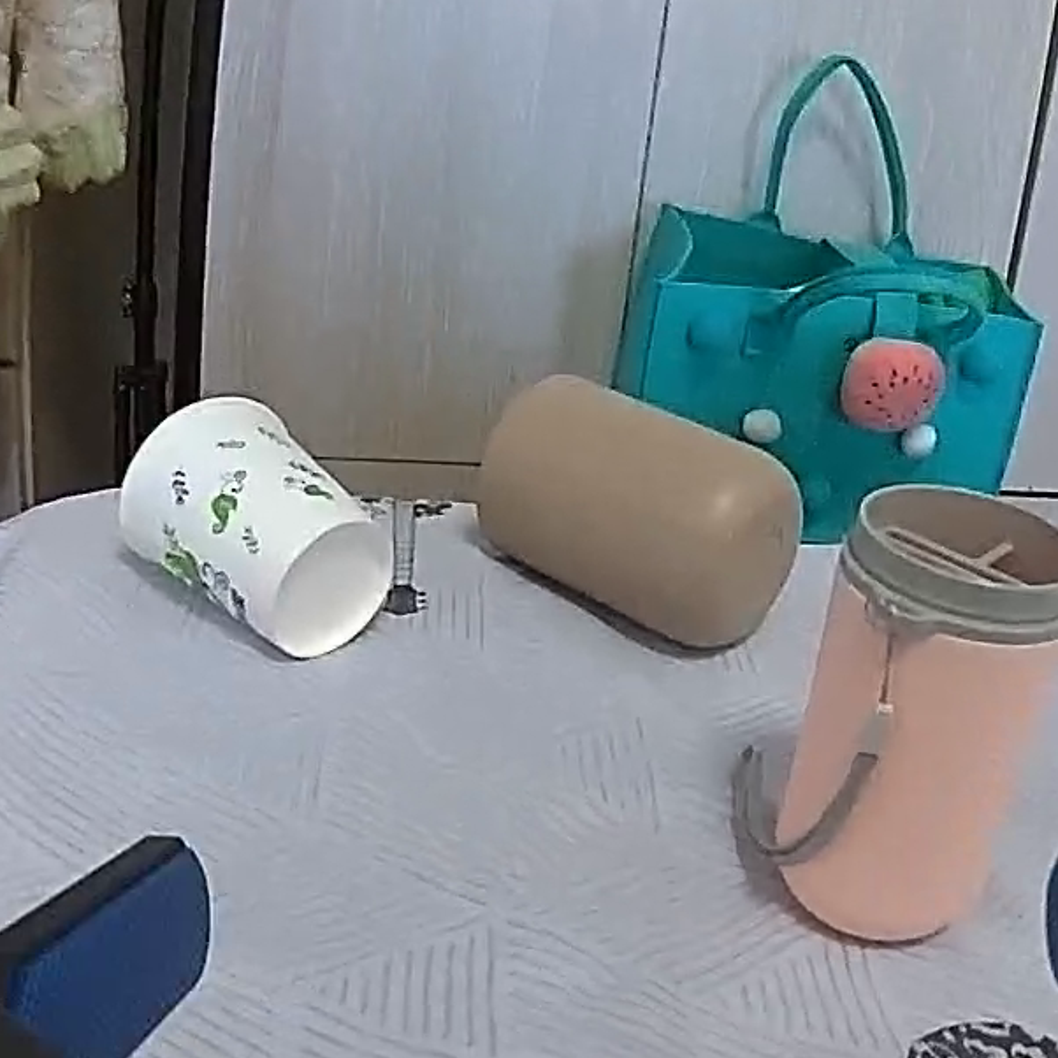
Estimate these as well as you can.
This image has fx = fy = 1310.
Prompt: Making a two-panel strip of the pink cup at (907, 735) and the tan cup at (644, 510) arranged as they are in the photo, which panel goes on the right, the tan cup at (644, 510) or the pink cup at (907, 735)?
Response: the pink cup

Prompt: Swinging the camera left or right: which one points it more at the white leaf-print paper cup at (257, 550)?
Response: left

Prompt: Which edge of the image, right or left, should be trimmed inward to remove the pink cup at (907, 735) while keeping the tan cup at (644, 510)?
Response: right

